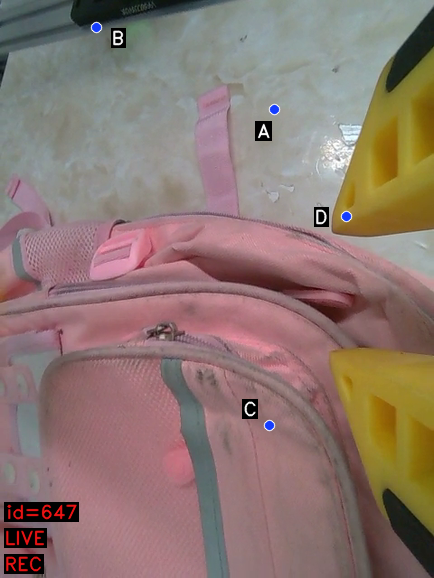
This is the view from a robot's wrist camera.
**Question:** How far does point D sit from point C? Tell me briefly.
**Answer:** Best guess: 76 millimeters.

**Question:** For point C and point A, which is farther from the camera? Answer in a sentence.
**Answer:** Point A is deeper.

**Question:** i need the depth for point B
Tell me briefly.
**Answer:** Roughly 353 millimeters.

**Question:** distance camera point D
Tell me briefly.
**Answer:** Around 81 millimeters.

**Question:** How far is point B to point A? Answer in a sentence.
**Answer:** That's roughly 247 millimeters.

